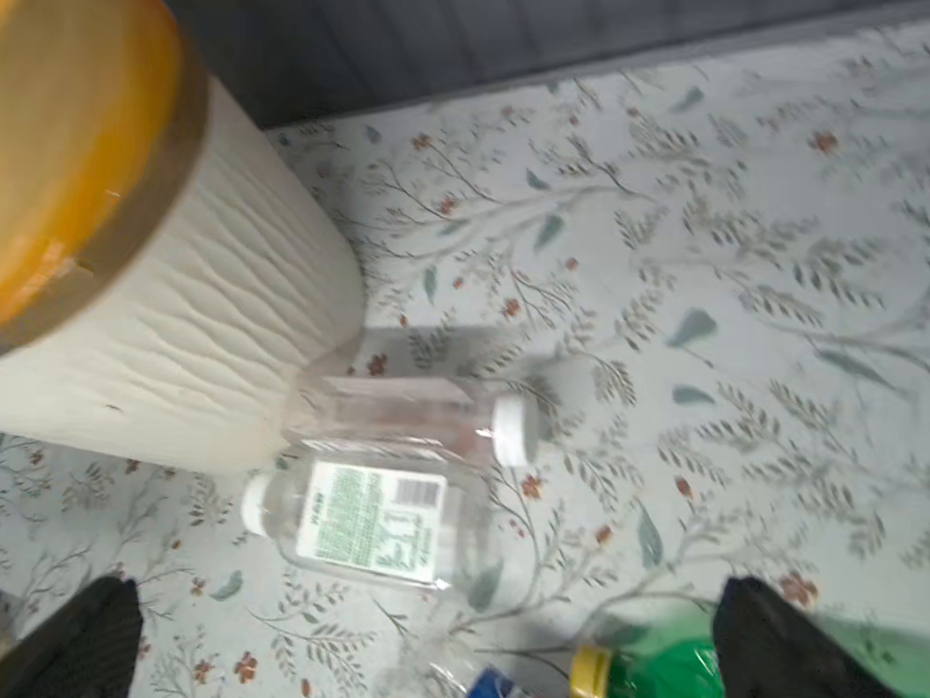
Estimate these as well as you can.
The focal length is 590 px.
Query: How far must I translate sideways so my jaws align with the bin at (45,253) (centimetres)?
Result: left by 16.0 centimetres
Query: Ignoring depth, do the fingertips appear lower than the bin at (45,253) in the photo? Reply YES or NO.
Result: YES
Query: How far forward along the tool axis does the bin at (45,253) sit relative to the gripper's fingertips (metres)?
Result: 0.155 metres
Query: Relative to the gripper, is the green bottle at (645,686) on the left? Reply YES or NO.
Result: NO
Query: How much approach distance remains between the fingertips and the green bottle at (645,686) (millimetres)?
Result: 104 millimetres
